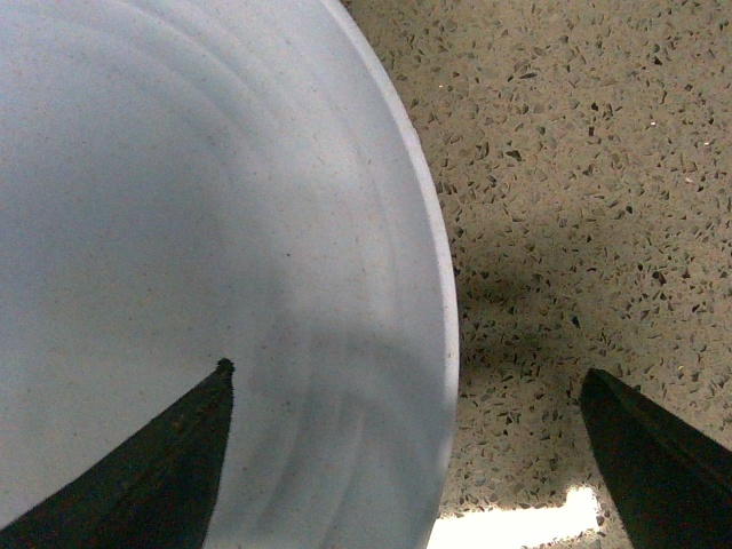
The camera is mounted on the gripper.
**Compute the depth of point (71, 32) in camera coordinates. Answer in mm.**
107 mm.

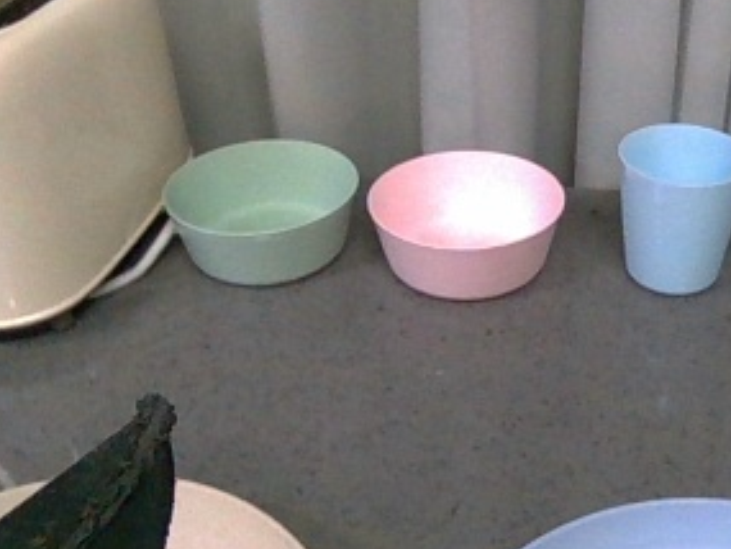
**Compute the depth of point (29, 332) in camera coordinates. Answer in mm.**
596 mm.

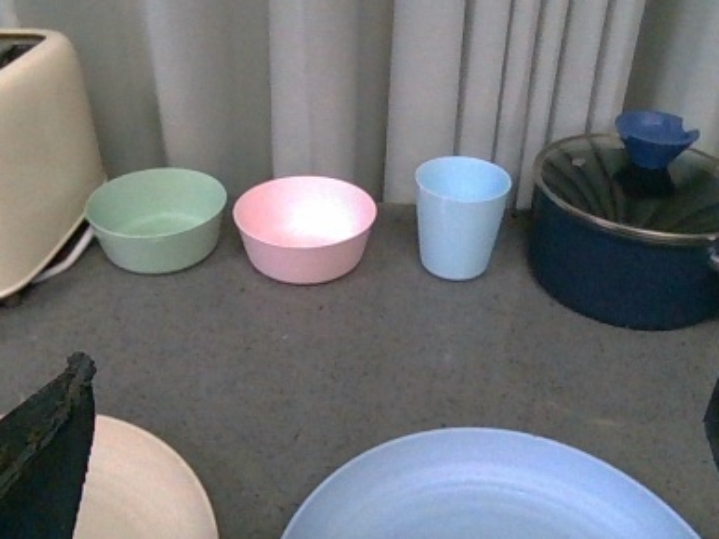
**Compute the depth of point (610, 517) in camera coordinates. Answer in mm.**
405 mm.

